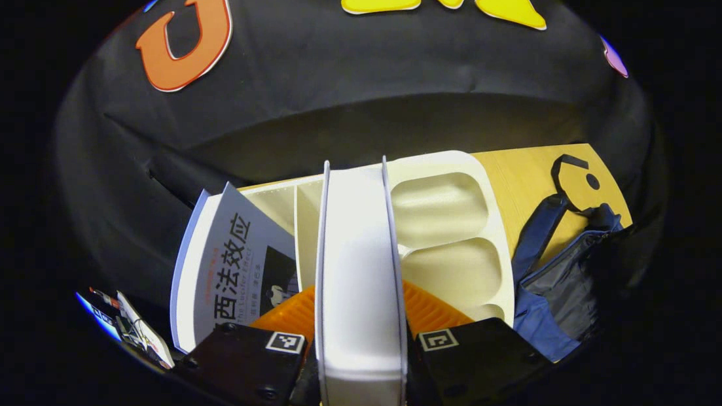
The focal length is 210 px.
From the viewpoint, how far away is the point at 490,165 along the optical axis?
14.43 inches

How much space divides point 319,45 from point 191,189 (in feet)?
2.048

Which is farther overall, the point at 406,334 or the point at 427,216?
the point at 427,216

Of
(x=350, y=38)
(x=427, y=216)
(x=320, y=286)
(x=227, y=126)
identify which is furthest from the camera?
(x=227, y=126)

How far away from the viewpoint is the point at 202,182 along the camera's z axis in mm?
499

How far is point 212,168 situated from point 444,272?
57.3 cm

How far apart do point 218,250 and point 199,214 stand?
41 mm

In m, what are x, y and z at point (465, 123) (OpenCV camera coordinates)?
(0.194, -0.164, 0.323)

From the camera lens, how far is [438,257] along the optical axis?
16.5 cm

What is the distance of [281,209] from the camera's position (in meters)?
0.231

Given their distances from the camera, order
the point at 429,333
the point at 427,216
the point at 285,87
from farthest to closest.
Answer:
1. the point at 285,87
2. the point at 427,216
3. the point at 429,333

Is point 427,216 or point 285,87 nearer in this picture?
point 427,216

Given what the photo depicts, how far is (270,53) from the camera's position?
0.216 meters

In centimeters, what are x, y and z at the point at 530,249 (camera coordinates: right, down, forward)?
(27.3, 9.0, 24.4)

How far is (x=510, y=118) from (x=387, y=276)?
40.9cm

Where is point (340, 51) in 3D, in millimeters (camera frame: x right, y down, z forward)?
(-29, -251, 225)

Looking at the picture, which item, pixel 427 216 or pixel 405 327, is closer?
pixel 405 327

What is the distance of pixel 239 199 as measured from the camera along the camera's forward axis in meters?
0.144

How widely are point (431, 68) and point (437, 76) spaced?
0.65 inches

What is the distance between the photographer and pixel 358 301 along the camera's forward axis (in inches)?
3.82

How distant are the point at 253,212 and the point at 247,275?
0.060 metres

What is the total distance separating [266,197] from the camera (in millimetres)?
213

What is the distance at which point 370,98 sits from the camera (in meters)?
0.290
